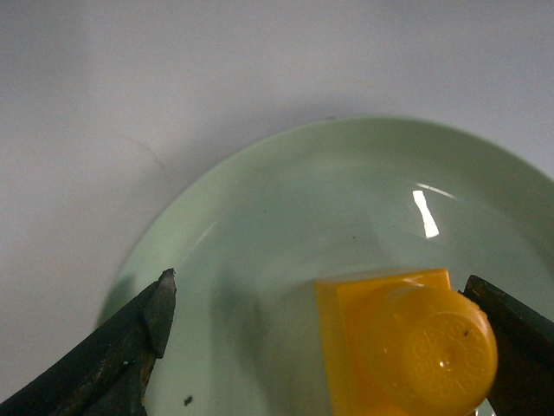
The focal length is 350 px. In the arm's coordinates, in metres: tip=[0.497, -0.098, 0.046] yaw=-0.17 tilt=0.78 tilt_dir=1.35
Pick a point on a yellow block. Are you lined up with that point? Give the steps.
Yellow block: pixel (407, 347)
Where the gripper would land if lowered straight down: (311, 294)
Offset right in the picture ≈ 0.013 m
Offset up in the picture ≈ -0.011 m
Picture right, in the arm's axes = (cos(yaw), sin(yaw)) = (cos(-0.17), sin(-0.17)) = (0.986, -0.169)
Picture up, in the arm's axes = (-sin(yaw), cos(yaw)) = (0.169, 0.986)
Move = offset right * picture right + offset up * picture up = 0.013 * (0.986, -0.169) + (-0.011) * (0.169, 0.986) = (0.011, -0.013) m
Goal = tip + move = (0.497, -0.098) + (0.011, -0.013) = (0.508, -0.111) m
Distance to move = sqrt(0.011^2 + (-0.013)^2) = 0.017 m
Lined up (within 0.02 m)? 0.017 < 0.02, so yes
